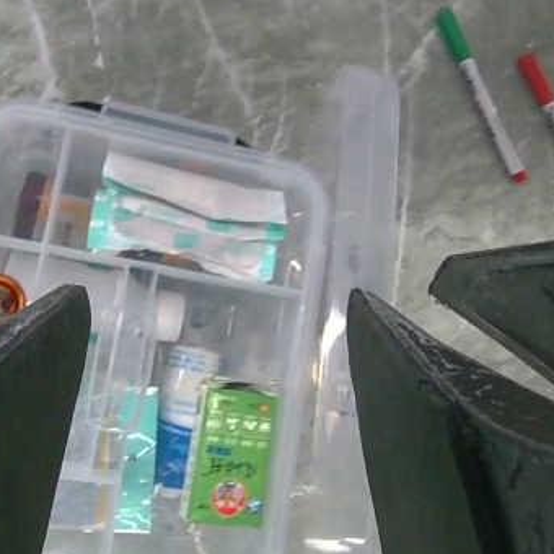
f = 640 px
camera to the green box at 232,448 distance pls approx. 10.7 in
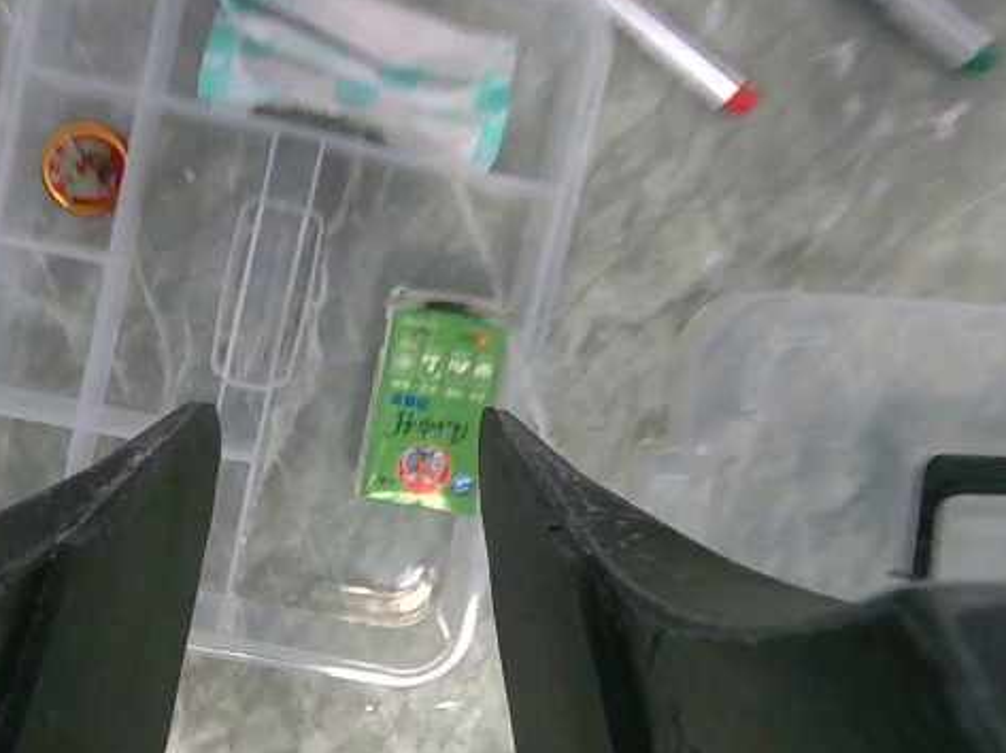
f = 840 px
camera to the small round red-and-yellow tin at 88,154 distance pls approx. 9.1 in
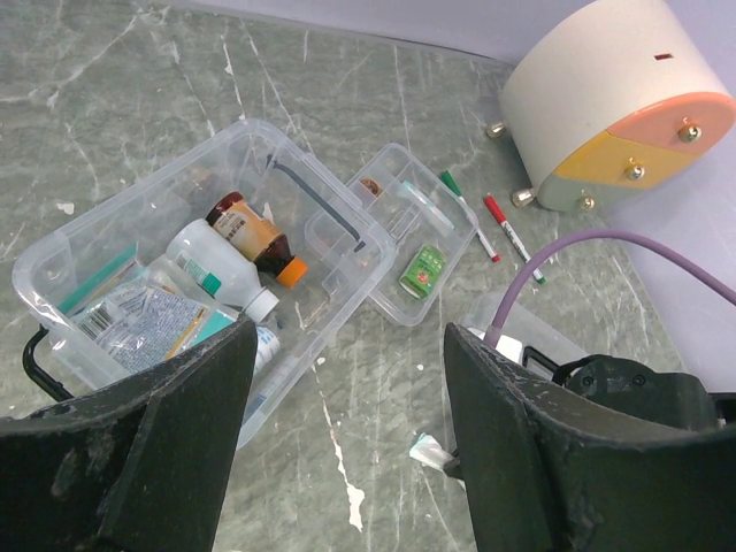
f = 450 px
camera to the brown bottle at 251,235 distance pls approx. 16.0 in
